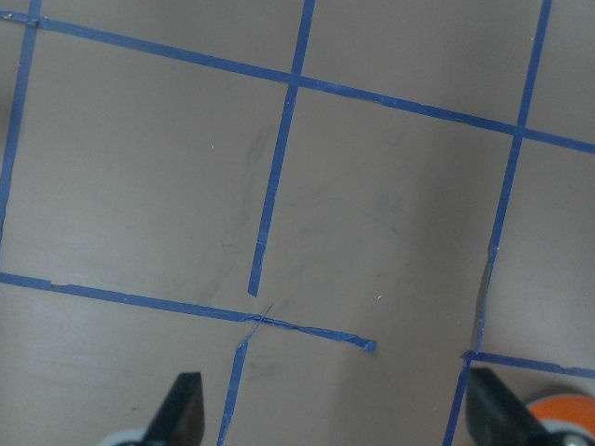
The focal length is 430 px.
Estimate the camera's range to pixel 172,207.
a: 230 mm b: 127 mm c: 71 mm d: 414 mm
d: 414 mm
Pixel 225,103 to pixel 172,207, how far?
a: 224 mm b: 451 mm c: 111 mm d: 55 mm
c: 111 mm
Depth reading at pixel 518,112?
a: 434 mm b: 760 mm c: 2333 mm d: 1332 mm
a: 434 mm
